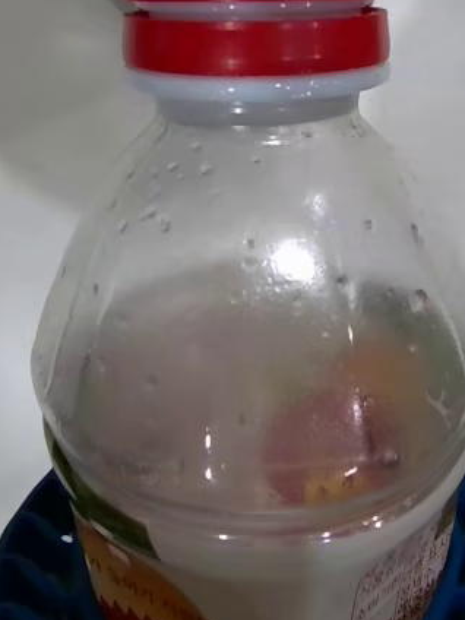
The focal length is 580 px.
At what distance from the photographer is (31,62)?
34.4 cm

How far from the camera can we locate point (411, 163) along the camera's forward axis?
0.38m

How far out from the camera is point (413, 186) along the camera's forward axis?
38.5 cm

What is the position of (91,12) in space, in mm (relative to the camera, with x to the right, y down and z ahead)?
(-84, -177, 333)

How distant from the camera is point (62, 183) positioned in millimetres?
367

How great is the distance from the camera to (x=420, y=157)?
0.38 meters

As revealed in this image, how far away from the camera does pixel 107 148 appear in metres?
0.36

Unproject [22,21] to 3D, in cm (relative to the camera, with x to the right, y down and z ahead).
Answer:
(-12.4, -17.1, 33.4)

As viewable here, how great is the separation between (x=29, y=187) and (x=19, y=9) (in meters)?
0.10

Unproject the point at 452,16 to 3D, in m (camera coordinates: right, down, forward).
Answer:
(0.149, -0.199, 0.363)

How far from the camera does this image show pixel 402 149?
38.0 centimetres

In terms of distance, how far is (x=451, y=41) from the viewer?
14.42 inches

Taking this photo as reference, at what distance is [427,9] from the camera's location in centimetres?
36.2
